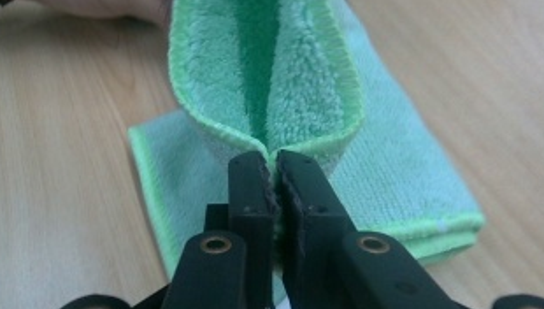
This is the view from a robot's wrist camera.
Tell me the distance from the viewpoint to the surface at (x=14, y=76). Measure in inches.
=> ~9.1 inches
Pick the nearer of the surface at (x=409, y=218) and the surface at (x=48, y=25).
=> the surface at (x=409, y=218)
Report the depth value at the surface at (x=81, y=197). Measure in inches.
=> ~7.4 inches
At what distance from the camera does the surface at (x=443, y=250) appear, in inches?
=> ~6.5 inches
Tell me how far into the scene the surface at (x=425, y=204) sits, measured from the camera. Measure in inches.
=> ~6.8 inches
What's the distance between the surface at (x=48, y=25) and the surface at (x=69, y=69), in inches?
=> ~2.1 inches
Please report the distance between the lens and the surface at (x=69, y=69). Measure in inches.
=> ~9.2 inches
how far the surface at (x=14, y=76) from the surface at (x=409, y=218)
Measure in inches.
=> ~9.7 inches
